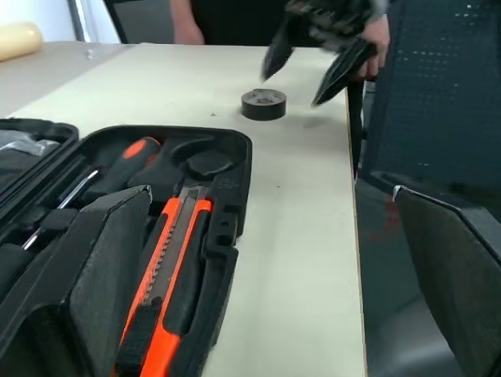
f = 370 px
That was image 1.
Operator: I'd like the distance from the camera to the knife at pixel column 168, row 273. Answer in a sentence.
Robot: The distance between the lens and the knife at pixel column 168, row 273 is 181mm.
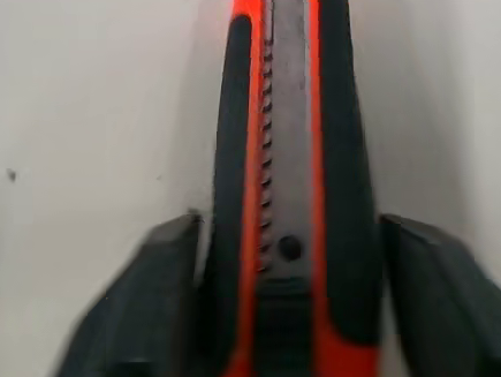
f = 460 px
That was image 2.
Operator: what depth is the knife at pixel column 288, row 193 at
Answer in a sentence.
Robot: Measured from the camera, the knife at pixel column 288, row 193 is 98mm away.
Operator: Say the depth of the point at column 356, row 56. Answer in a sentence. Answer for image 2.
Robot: Seen from the camera, the point at column 356, row 56 lies at a depth of 114mm.
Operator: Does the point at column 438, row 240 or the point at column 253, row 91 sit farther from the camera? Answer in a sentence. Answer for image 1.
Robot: Out of the point at column 438, row 240 and the point at column 253, row 91, the one further from the camera is the point at column 253, row 91.
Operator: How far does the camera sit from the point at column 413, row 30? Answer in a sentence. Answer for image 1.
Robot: Along the camera's viewing axis, the point at column 413, row 30 is 1002mm out.
